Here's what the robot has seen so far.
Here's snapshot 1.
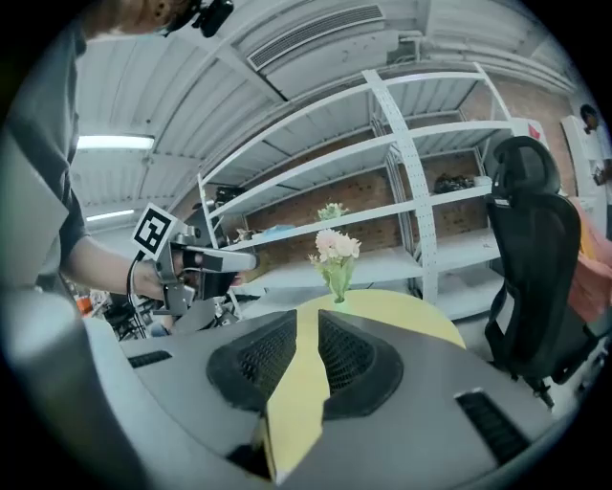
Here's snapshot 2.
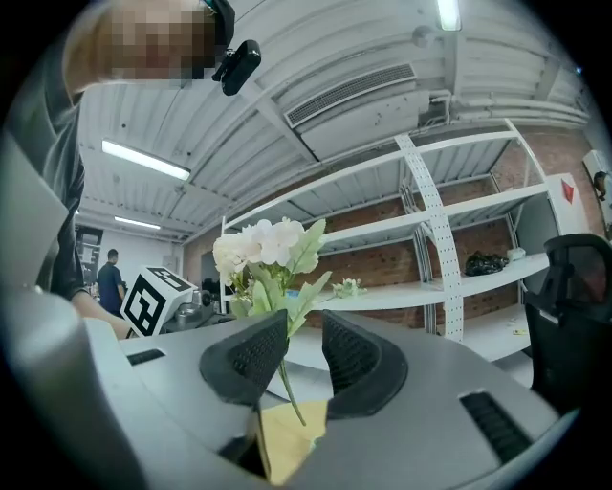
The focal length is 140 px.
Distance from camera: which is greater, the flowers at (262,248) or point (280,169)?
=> point (280,169)
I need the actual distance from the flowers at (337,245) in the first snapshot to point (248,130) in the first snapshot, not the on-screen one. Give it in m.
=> 2.18
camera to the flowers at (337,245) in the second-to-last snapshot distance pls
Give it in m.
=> 0.31
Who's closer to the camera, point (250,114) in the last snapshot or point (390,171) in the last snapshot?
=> point (390,171) in the last snapshot
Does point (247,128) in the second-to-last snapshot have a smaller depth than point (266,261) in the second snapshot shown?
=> no
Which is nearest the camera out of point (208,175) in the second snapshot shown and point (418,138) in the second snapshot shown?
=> point (418,138) in the second snapshot shown
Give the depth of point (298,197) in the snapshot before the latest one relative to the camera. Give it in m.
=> 1.67
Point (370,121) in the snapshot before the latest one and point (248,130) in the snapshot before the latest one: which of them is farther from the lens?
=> point (248,130) in the snapshot before the latest one
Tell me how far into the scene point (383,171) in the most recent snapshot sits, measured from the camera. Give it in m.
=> 0.92
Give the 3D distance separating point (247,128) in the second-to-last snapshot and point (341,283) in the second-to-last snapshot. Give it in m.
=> 2.21
